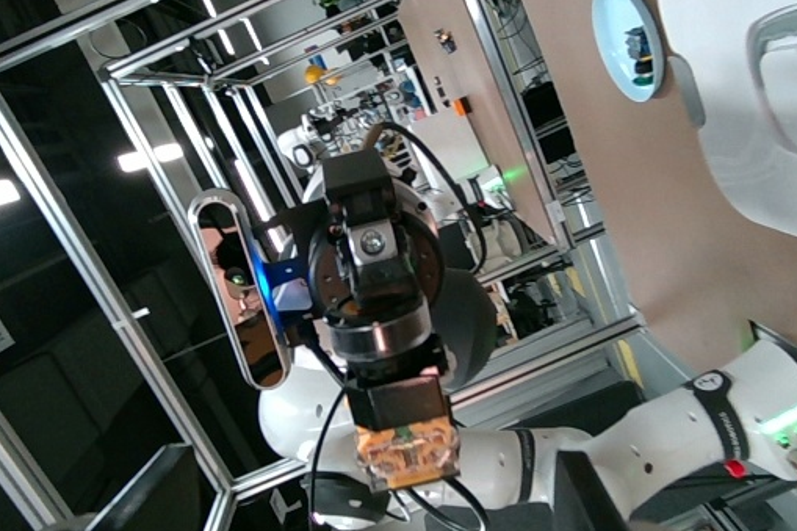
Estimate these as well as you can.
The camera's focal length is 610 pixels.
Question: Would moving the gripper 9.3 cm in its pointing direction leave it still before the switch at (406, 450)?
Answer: Nope

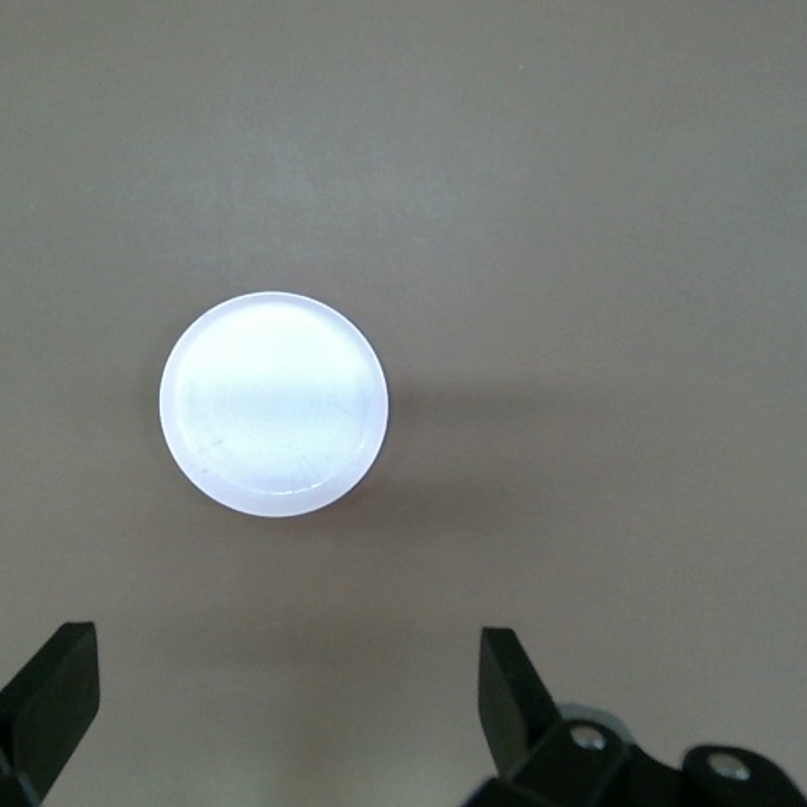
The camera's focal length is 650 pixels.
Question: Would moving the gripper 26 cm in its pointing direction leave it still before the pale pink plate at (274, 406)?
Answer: Yep

